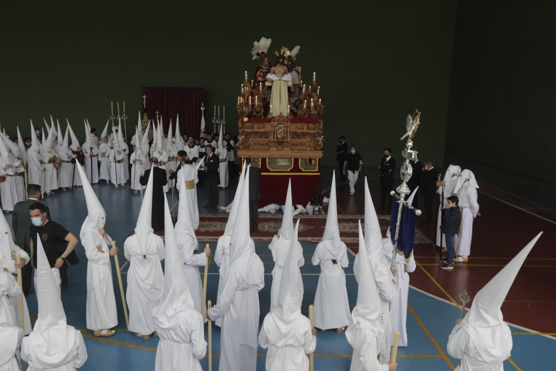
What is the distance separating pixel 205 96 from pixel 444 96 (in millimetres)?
10974

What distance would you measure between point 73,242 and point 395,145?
17285 millimetres

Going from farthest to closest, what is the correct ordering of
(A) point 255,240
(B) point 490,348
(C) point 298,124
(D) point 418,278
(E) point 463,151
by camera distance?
(E) point 463,151
(C) point 298,124
(A) point 255,240
(D) point 418,278
(B) point 490,348

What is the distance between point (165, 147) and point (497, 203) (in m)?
10.9

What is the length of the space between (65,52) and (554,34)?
18721 millimetres

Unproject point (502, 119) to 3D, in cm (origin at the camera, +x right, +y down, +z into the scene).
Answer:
(818, -241, 1608)

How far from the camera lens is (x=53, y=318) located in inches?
142

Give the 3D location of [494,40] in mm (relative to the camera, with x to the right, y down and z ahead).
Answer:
(8131, -5441, 16625)

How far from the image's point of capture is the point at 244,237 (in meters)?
4.75

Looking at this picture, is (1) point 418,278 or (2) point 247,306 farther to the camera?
(1) point 418,278

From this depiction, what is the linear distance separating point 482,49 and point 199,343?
17583mm

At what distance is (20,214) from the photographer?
646 centimetres

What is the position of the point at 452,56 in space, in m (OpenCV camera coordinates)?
(7.93, -5.85, 20.08)

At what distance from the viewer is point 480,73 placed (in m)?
17.6

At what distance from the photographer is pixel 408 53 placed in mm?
19984

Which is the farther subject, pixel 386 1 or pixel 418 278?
pixel 386 1

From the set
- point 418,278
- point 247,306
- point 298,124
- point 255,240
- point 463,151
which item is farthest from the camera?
point 463,151

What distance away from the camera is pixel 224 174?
15523 millimetres

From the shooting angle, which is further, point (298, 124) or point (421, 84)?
point (421, 84)

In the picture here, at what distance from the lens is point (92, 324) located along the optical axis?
576cm

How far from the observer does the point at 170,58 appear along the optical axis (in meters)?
19.6

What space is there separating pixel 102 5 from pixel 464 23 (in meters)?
15.6

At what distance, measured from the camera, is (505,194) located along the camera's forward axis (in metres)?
15.3
